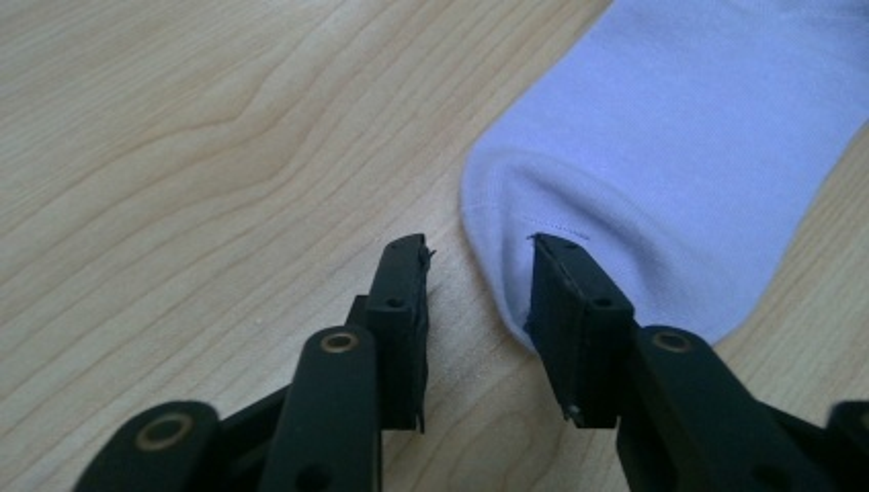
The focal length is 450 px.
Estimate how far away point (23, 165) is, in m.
0.128
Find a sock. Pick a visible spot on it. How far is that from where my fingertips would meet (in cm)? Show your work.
Where the fingertips would meet: pixel (472, 275), depth ≈ 11.4 cm
Sock: pixel (663, 152), depth ≈ 12.9 cm
Forward = object depth - fingertip depth = 12.9 - 11.4 = 1.5 cm
Right of the fingertips ≈ 5.7 cm
Down from the fingertips ≈ -3.5 cm
Total distance = sqrt(forward^2 + right^2 + down^2) = sqrt(1.5^2 + 5.7^2 + (-3.5)^2) = 6.9 cm
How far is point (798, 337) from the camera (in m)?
0.112
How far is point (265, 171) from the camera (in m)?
0.128
